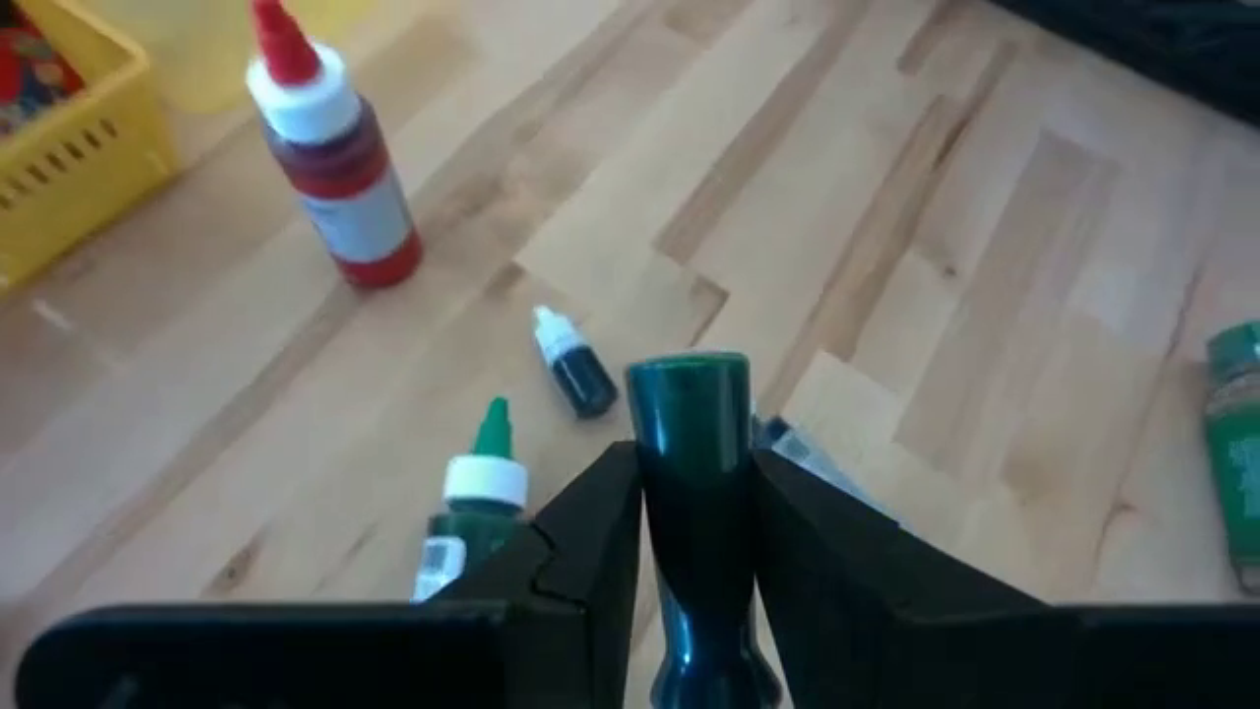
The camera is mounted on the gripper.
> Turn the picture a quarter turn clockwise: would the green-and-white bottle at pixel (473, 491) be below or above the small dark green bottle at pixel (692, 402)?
above
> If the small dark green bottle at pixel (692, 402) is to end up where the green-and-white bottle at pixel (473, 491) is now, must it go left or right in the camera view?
left
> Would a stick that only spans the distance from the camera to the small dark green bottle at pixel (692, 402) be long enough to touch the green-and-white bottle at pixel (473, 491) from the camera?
no
